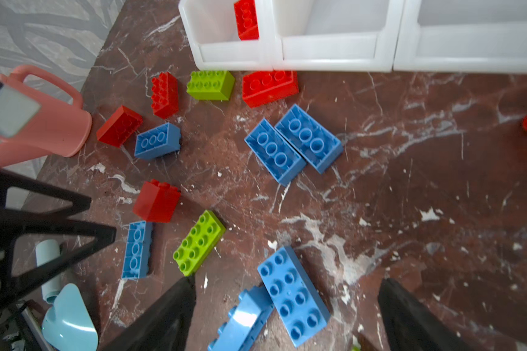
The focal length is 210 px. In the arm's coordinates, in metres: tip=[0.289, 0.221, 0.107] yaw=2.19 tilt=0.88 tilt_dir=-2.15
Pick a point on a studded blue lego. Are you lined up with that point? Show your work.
Studded blue lego: pixel (293, 297)
Where the gripper would land if lowered vertically: (328, 267)
Error right in the picture ≈ -0.025 m
Error up in the picture ≈ -0.019 m
Picture right, in the arm's axes = (cos(yaw), sin(yaw)) = (cos(2.19), sin(2.19)) = (-0.580, 0.814)
Picture up, in the arm's axes = (-sin(yaw), cos(yaw)) = (-0.814, -0.580)
Move = error right × picture right + error up × picture up = -0.025 × (-0.580, 0.814) + (-0.019) × (-0.814, -0.580) = (0.030, -0.009) m
Target = tip + move = (0.289, 0.221) + (0.030, -0.009) = (0.319, 0.212) m
Distance to move = √(0.030² + (-0.009)²) = 0.031 m
Lined up (within 0.02 m)? 0.031 ≥ 0.02, so no
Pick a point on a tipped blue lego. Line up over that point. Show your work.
Tipped blue lego: pixel (243, 323)
Where the gripper would land if lowered vertically: (328, 267)
Error right in the picture ≈ -0.065 m
Error up in the picture ≈ -0.038 m
Picture right, in the arm's axes = (cos(yaw), sin(yaw)) = (cos(2.19), sin(2.19)) = (-0.580, 0.814)
Picture up, in the arm's axes = (-sin(yaw), cos(yaw)) = (-0.814, -0.580)
Move = error right × picture right + error up × picture up = -0.065 × (-0.580, 0.814) + (-0.038) × (-0.814, -0.580) = (0.069, -0.031) m
Target = tip + move = (0.289, 0.221) + (0.069, -0.031) = (0.358, 0.190) m
Distance to move = √(0.069² + (-0.031)²) = 0.076 m
Lined up already (within 0.02 m)? 0.076 ≥ 0.02, so no
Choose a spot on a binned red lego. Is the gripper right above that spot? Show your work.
Binned red lego: pixel (247, 17)
Where the gripper would land if lowered vertically: (328, 267)
Error right in the picture ≈ -0.079 m
Error up in the picture ≈ 0.287 m
Picture right, in the arm's axes = (cos(yaw), sin(yaw)) = (cos(2.19), sin(2.19)) = (-0.580, 0.814)
Picture up, in the arm's axes = (-sin(yaw), cos(yaw)) = (-0.814, -0.580)
Move = error right × picture right + error up × picture up = -0.079 × (-0.580, 0.814) + 0.287 × (-0.814, -0.580) = (-0.188, -0.231) m
Target = tip + move = (0.289, 0.221) + (-0.188, -0.231) = (0.101, -0.010) m
Distance to move = √((-0.188)² + (-0.231)²) = 0.298 m
Lined up (within 0.02 m)? 0.298 ≥ 0.02, so no
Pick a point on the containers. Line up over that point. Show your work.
Containers: pixel (329, 52)
Where the gripper would land if lowered vertically: (328, 267)
Error right in the picture ≈ 0.023 m
Error up in the picture ≈ 0.181 m
Picture right, in the arm's axes = (cos(yaw), sin(yaw)) = (cos(2.19), sin(2.19)) = (-0.580, 0.814)
Picture up, in the arm's axes = (-sin(yaw), cos(yaw)) = (-0.814, -0.580)
Move = error right × picture right + error up × picture up = 0.023 × (-0.580, 0.814) + 0.181 × (-0.814, -0.580) = (-0.161, -0.086) m
Target = tip + move = (0.289, 0.221) + (-0.161, -0.086) = (0.128, 0.135) m
Distance to move = √((-0.161)² + (-0.086)²) = 0.183 m
Lined up already (within 0.02 m)? 0.183 ≥ 0.02, so no
